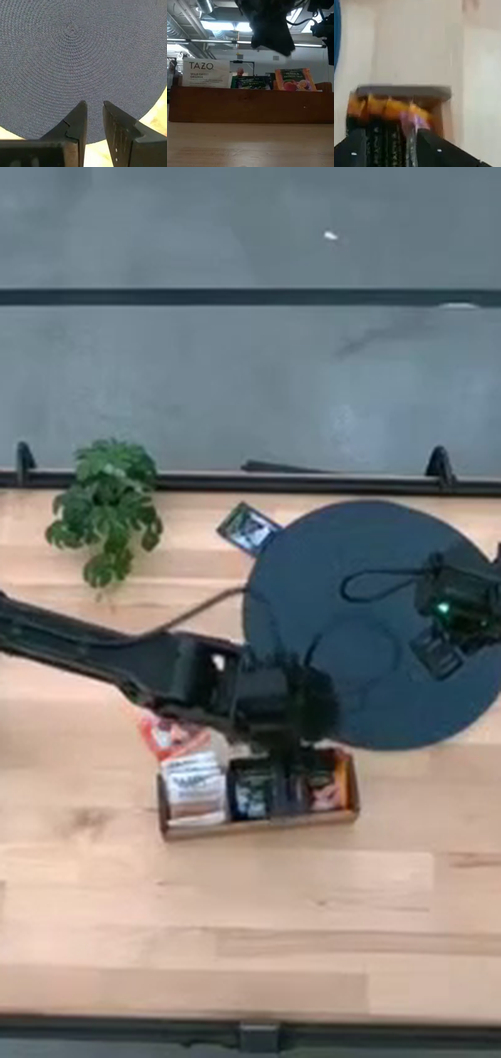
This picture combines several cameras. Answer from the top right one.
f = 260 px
I want to know how far the packets located at x=387, y=130 is from the camera. A rough figure will do. Say it as you would aloud. Seventeen centimetres
Estimate how far from the lens the surface at x=367, y=142 is. A rough figure will do. Say it as you would aloud. Sixteen centimetres
Estimate the distance from the camera to the surface at x=430, y=5. A rough figure will do. Say it as you would aloud. Twenty-nine centimetres
Has the surface at x=467, y=11 got more than 10 centimetres of space between it and the camera? Write 1 for yes and 0 for no. 1
Estimate, in the real 3D scene, the distance from the surface at x=352, y=107 to the packets located at x=387, y=130. A rough figure will do. Say it as you would aloud. Three centimetres
Who's closer to the camera, the surface at x=335, y=14 or the surface at x=352, y=107? The surface at x=352, y=107
In this picture, how far from the camera is the surface at x=432, y=63? A rough figure will do. Say it as you would aloud. Twenty-seven centimetres
How far would I have to move to get from the surface at x=367, y=142 to the surface at x=472, y=112 in a straight line? A rough figure will do. Say it as you would aloud. Thirteen centimetres
